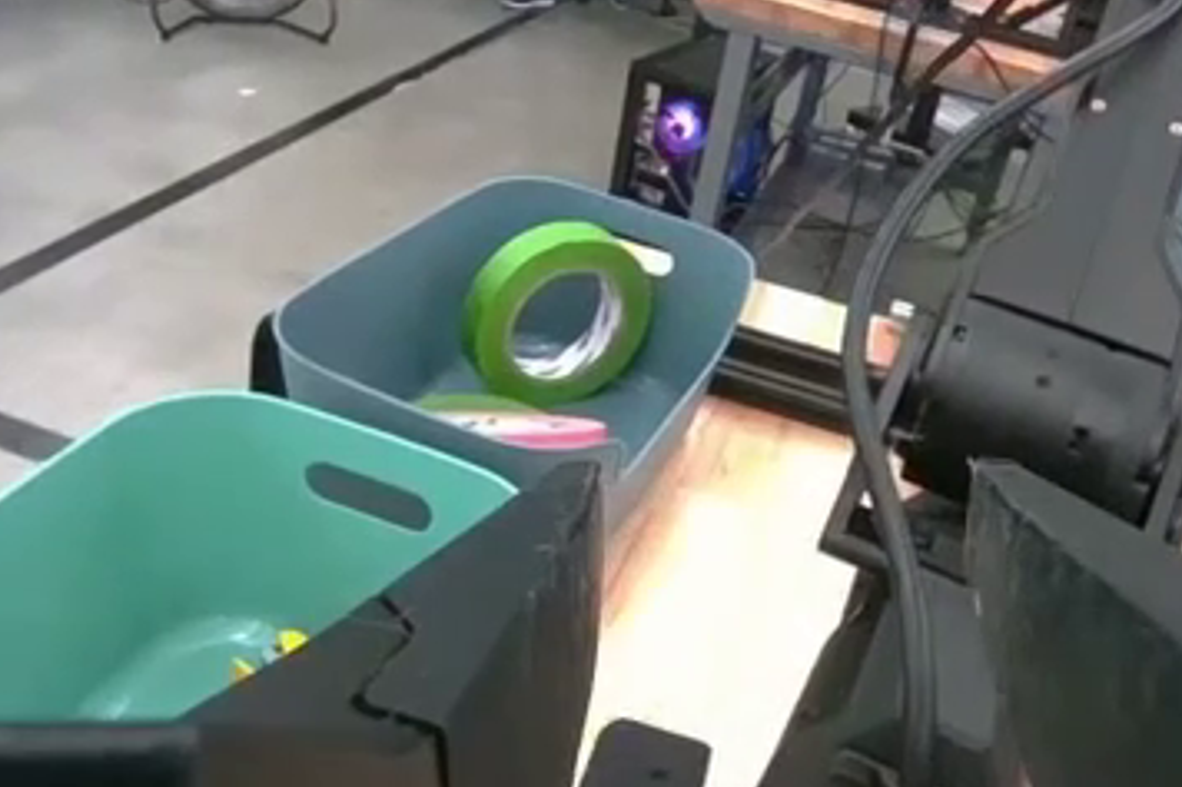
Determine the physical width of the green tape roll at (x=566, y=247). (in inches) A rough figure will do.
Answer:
5 inches
